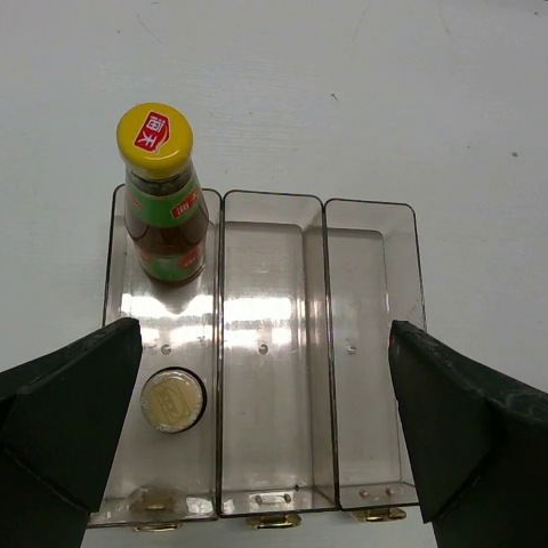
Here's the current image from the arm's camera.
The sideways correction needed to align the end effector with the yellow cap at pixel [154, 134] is two inches left.
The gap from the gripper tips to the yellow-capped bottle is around five inches.
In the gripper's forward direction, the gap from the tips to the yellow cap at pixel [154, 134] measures four inches.
